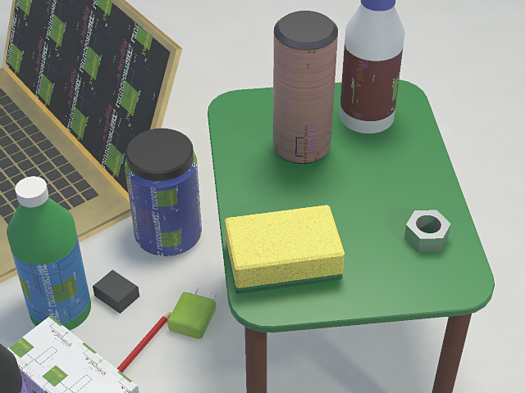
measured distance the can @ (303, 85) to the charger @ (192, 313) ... 341 mm
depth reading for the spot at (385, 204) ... 826 mm
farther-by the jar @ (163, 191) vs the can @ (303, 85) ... 241 mm
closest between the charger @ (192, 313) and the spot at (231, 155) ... the spot at (231, 155)
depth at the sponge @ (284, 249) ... 746 mm
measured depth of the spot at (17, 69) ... 1320 mm
